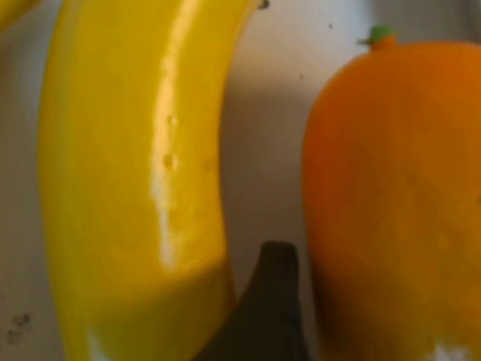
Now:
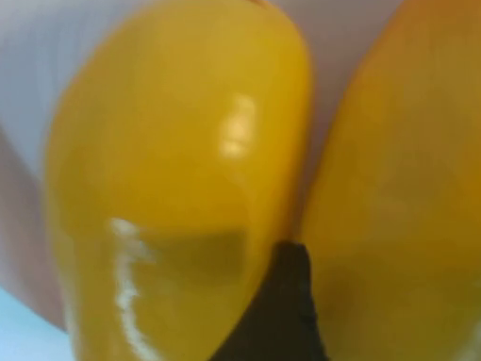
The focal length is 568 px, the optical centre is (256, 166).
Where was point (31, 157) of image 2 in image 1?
out of view
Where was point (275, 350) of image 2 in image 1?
on the gripper
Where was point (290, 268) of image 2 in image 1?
on the gripper
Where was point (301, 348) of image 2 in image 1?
on the gripper
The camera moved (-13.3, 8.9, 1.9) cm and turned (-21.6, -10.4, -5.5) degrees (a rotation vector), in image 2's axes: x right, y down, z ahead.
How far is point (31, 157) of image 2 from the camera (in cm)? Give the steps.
Match in image 1: out of view, so can't triangulate
Depth ≈ 18.7 cm
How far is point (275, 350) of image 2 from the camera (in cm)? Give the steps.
Match in image 1: it moves with the camera, so can't triangulate
Depth ≈ 7.2 cm
